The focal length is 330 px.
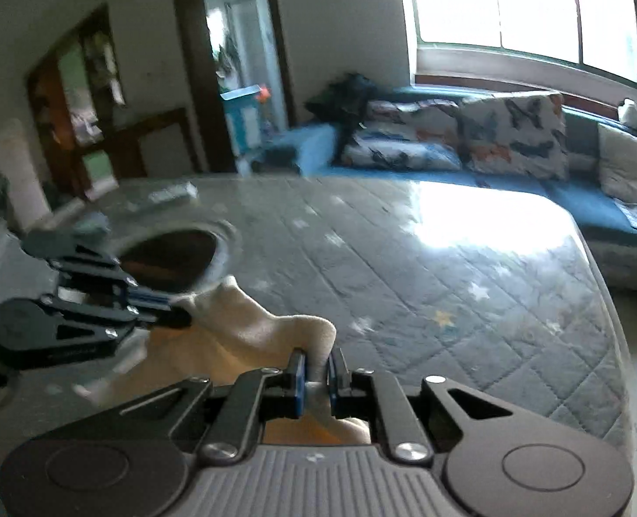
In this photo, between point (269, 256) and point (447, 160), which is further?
point (447, 160)

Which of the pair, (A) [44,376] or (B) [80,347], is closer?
(B) [80,347]

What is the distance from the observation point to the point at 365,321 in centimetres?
30.5

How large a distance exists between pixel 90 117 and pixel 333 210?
4892 millimetres

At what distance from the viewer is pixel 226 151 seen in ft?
8.47

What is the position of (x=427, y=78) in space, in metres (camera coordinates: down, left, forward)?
(-1.202, -0.720, 1.832)

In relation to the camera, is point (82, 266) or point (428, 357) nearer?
point (82, 266)

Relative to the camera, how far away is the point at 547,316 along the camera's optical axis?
0.27 meters

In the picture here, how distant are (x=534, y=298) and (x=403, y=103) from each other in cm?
167.4

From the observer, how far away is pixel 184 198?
2.099 feet

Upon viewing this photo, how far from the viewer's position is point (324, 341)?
146 millimetres

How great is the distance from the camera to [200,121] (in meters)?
2.29

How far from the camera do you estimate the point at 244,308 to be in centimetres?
20.5

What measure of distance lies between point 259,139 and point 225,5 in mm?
1896

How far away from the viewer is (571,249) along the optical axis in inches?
13.85

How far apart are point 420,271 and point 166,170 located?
2777 millimetres

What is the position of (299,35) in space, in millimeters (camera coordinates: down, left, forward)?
(-1422, 114, 1707)

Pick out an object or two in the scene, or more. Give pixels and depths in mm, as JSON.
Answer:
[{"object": "round dark cooktop", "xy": [171, 257], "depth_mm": 457}, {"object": "counter", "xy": [425, 281], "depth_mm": 342}]
